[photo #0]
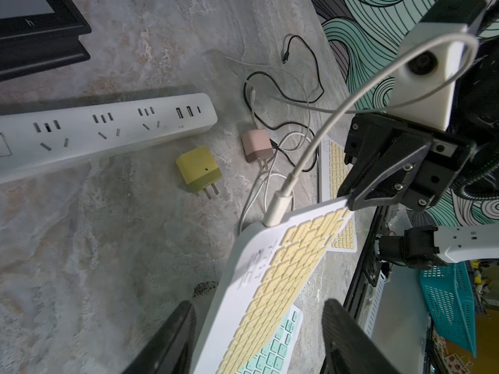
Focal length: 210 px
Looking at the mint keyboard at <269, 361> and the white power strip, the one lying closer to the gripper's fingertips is the white power strip.
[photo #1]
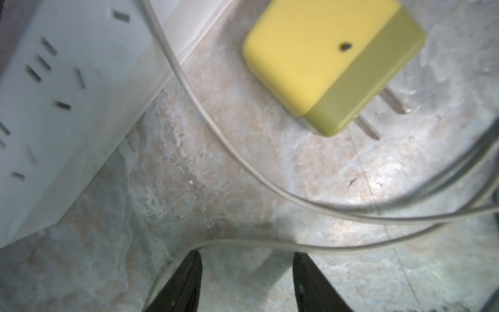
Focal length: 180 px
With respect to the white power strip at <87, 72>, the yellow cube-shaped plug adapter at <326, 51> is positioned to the right in the frame.
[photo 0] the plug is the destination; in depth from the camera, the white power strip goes farther
